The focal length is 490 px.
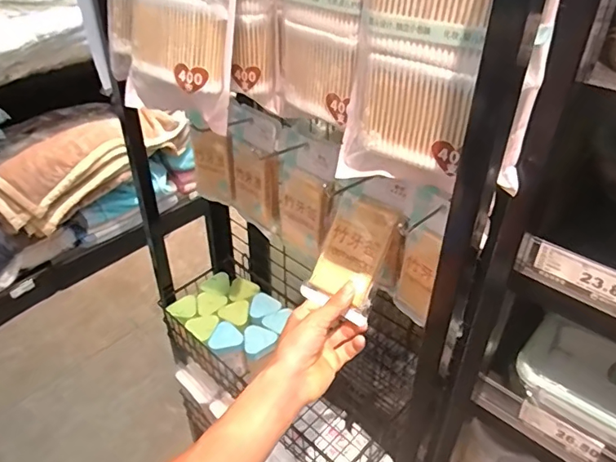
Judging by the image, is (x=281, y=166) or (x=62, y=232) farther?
(x=62, y=232)

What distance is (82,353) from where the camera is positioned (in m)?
1.714

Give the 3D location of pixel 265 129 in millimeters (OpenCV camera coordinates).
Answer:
(-53, -127, 613)

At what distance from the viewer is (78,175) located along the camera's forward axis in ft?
5.753

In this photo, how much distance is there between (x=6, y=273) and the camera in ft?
5.707

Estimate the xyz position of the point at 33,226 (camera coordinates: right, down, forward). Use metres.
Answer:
(-0.946, -0.015, 1.684)

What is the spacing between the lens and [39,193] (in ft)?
5.451

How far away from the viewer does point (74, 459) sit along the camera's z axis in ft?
4.706

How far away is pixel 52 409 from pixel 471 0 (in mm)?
1696

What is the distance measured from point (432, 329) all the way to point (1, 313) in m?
1.834

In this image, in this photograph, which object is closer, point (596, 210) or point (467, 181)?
point (467, 181)

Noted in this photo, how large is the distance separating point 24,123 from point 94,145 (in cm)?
27.9

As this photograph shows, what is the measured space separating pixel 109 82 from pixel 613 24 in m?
0.535

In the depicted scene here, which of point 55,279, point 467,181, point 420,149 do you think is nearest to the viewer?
point 467,181

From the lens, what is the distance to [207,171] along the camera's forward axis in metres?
0.716

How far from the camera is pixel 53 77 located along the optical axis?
1.632 m

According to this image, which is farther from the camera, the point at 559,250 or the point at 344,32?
the point at 559,250

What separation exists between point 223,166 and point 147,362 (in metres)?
1.228

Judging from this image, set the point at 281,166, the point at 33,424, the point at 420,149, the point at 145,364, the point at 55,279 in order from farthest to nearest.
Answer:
the point at 55,279 > the point at 145,364 > the point at 33,424 > the point at 281,166 > the point at 420,149

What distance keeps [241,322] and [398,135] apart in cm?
48.2

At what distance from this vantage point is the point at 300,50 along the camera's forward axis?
426mm

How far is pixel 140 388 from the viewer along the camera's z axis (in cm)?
161.7

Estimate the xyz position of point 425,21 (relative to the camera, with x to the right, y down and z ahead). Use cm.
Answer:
(7.7, -13.7, 32.1)
